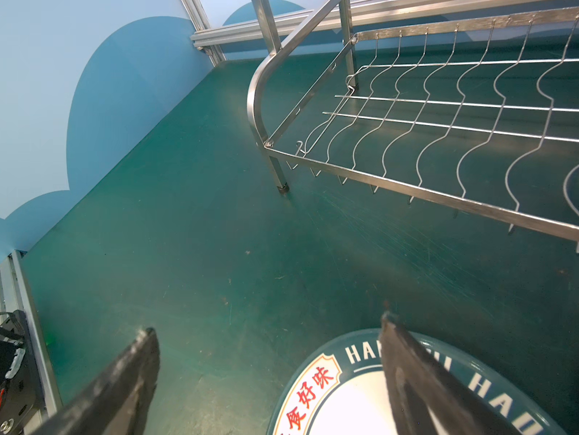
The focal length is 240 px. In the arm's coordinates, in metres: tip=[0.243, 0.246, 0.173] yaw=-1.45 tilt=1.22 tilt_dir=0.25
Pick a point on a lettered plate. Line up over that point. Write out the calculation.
Lettered plate: pixel (346, 396)
Where the gripper would land: (329, 397)
Offset right in the image ≈ 0.013 m
Offset up in the image ≈ 0.000 m
Image right, in the arm's axes = (cos(yaw), sin(yaw)) = (cos(-1.45), sin(-1.45)) = (0.121, -0.993)
Image up, in the arm's axes = (-sin(yaw), cos(yaw)) = (0.993, 0.121)
Move = offset right × image right + offset up × image up = 0.013 × (0.121, -0.993) + 0.000 × (0.993, 0.121) = (0.002, -0.013) m
Target = tip + move = (0.243, 0.246) + (0.002, -0.013) = (0.245, 0.233) m
Distance to move = √(0.002² + (-0.013)²) = 0.013 m
Lined up already (within 0.02 m)? 0.013 < 0.02, so yes
